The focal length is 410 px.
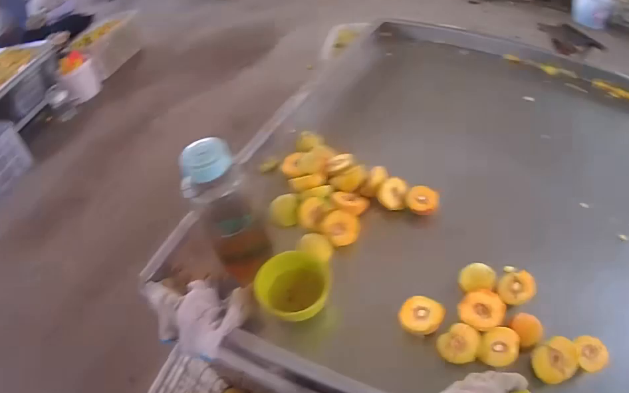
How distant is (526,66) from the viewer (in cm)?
103.6

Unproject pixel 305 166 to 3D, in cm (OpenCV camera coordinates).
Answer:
(-1.9, -6.2, 83.1)

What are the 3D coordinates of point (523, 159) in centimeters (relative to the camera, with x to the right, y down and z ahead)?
(44.8, -8.7, 80.0)

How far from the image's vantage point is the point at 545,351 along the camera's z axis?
19.51 inches

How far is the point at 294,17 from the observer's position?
8.232 ft

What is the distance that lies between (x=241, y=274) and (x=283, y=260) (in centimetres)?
11.4

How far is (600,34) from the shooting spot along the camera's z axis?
185.6 cm

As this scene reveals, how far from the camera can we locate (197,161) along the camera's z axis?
550 mm

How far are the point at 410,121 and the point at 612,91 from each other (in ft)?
2.195

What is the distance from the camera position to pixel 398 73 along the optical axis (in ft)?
3.524

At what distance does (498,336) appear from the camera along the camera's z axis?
1.717 feet

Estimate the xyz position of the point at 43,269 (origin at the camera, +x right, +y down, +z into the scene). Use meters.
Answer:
(-1.541, 0.369, 1.911)

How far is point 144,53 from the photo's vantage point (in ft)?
8.034

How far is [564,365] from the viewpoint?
18.31 inches
